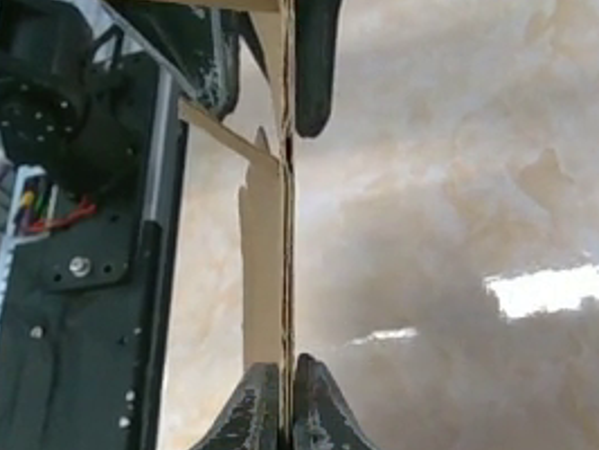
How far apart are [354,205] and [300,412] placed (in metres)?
0.442

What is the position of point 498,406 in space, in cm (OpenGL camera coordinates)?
(10.5, -9.6, -46.1)

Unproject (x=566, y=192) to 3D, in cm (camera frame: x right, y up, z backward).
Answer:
(15.3, 1.8, -50.5)

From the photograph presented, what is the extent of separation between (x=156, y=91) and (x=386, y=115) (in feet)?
0.607

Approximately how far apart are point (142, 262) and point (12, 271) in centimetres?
11.0

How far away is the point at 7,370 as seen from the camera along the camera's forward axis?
59.2 centimetres

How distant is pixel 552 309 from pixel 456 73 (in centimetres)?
17.9

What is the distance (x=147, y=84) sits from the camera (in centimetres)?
66.9

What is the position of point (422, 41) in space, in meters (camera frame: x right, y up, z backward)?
(0.083, 0.123, -0.599)

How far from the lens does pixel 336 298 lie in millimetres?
531

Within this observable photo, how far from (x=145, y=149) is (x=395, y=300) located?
229 mm

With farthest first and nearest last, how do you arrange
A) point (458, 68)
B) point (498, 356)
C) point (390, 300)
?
1. point (458, 68)
2. point (390, 300)
3. point (498, 356)

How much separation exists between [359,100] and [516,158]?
12.1 cm

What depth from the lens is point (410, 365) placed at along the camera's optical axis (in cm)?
49.2

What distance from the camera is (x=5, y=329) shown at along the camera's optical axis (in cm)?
61.0

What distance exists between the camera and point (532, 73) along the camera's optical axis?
1.815ft

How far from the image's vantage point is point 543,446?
44.3cm

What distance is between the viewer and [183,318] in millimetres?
567

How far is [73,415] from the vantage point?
557 millimetres

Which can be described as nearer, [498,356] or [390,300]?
[498,356]

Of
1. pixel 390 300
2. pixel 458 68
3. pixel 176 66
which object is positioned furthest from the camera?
pixel 458 68

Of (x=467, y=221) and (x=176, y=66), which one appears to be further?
(x=467, y=221)
